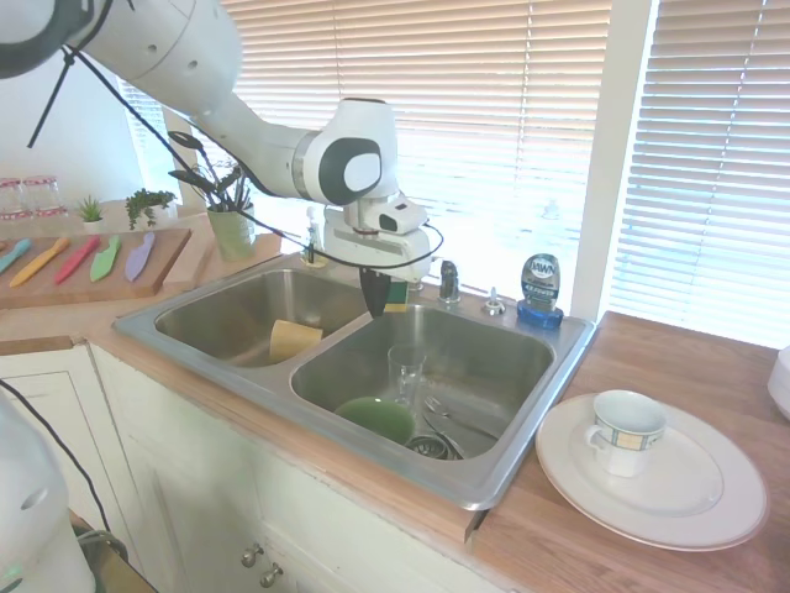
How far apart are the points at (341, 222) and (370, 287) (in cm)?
11.5
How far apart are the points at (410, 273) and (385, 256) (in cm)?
5.0
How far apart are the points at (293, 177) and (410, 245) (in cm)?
18.7
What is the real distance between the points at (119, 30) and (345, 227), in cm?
43.2
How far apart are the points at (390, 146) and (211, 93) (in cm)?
28.2
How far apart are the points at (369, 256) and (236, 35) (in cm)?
37.8
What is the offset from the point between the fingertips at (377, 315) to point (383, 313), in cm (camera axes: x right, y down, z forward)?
1.1, -0.4, -0.4
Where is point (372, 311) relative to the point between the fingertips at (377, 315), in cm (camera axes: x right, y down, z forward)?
-0.8, -0.7, -1.1
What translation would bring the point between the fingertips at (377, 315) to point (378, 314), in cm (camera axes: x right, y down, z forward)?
0.3, -0.3, -1.6
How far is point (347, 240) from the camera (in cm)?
78.0
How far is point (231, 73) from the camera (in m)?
0.447
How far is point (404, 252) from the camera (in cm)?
70.7
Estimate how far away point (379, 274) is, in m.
0.774
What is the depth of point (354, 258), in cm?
78.6
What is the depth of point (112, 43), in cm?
37.9
